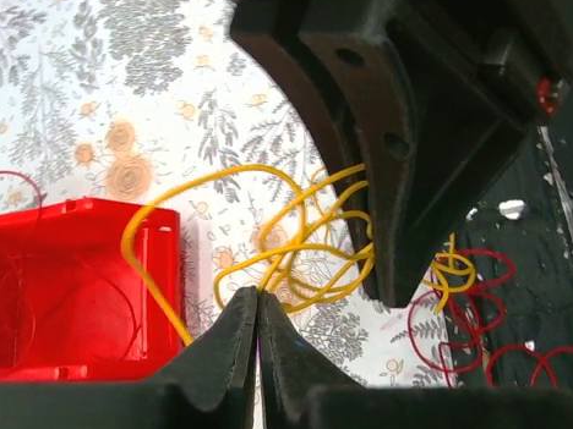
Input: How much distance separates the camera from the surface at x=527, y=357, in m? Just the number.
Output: 0.306
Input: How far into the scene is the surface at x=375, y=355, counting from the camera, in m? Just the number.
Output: 0.325
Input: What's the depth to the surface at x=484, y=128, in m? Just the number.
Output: 0.160
